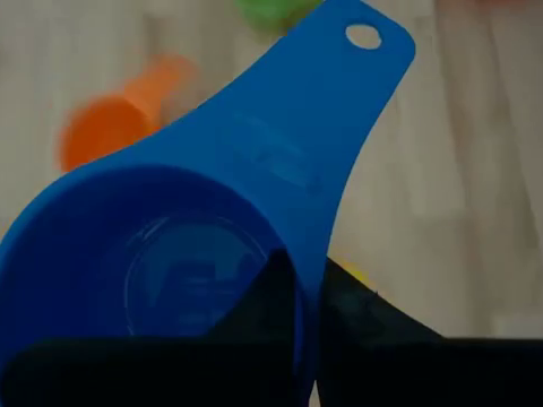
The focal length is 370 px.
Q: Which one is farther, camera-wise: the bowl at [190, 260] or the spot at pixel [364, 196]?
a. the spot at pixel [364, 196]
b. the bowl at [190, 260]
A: a. the spot at pixel [364, 196]
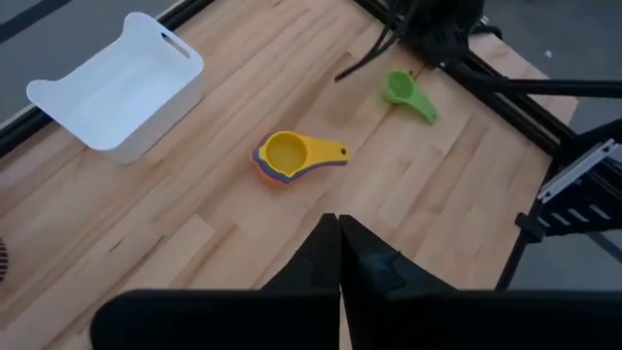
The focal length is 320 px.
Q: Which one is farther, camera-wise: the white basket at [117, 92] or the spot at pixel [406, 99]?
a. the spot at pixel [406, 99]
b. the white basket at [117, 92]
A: a. the spot at pixel [406, 99]
